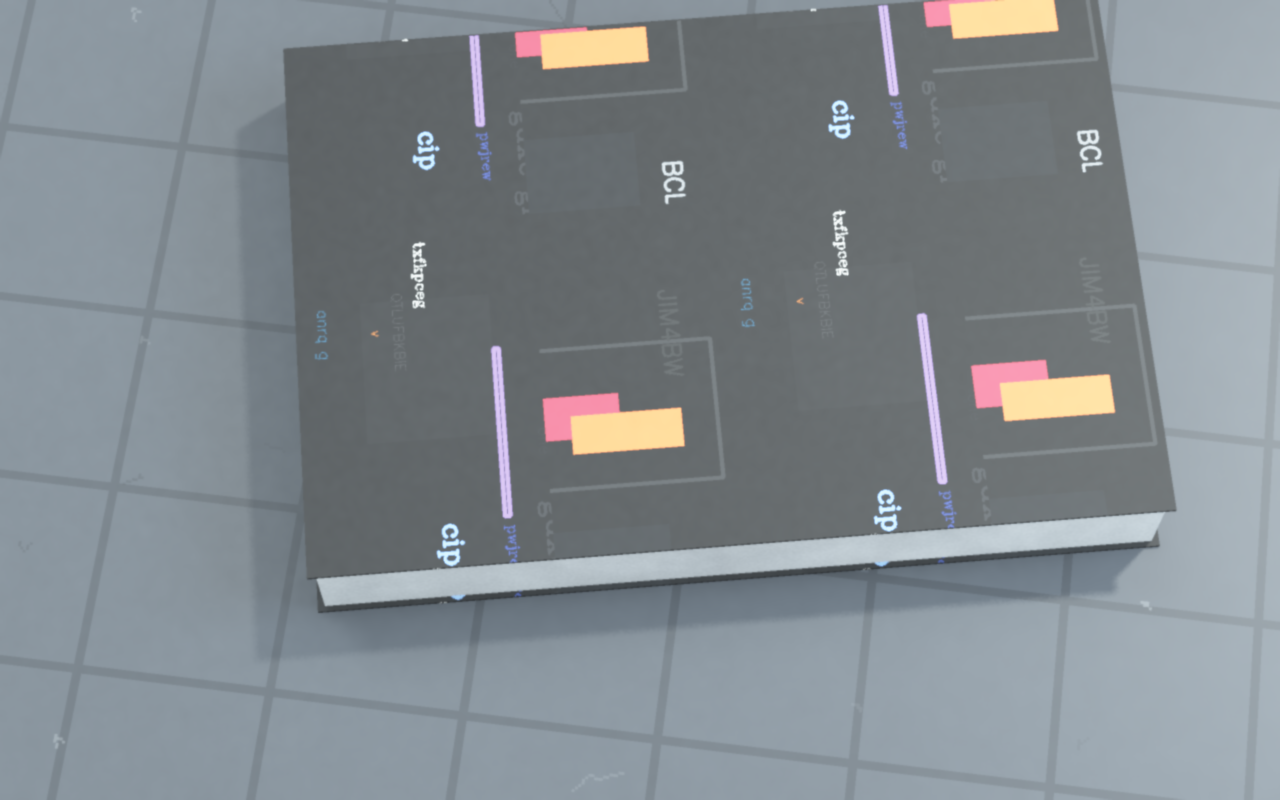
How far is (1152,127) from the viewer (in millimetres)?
859

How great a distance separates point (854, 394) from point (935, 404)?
0.021m

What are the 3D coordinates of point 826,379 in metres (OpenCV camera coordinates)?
(0.048, -0.005, 0.800)

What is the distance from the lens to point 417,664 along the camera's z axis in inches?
31.61

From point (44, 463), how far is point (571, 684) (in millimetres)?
153

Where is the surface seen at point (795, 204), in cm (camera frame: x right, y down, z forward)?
(4.1, -5.2, 81.9)

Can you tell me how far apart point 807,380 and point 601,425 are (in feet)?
0.179

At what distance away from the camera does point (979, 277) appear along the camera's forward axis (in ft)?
2.660

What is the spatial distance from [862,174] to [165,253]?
0.191 m

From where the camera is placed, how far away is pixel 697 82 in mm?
832

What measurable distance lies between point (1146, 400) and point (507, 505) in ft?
0.546

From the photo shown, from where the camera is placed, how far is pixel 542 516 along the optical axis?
78.7 cm

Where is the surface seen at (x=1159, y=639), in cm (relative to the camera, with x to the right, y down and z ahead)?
(13.5, 6.2, 80.5)

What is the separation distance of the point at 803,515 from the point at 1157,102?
16.9 centimetres

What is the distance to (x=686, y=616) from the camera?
2.649 ft

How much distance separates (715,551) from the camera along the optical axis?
31.20 inches

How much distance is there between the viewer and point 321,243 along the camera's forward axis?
2.674ft

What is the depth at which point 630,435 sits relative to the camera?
0.795 meters
